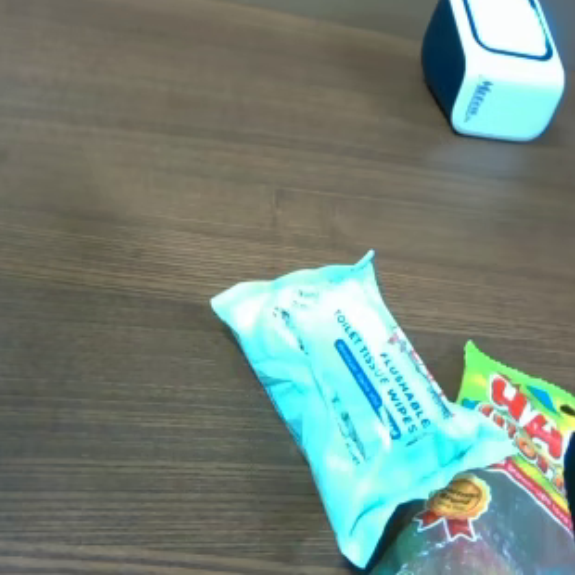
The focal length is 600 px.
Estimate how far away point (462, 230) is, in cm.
39.4
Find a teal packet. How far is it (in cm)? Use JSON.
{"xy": [390, 438], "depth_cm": 22.0}
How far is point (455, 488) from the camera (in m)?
0.223
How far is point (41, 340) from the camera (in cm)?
26.8
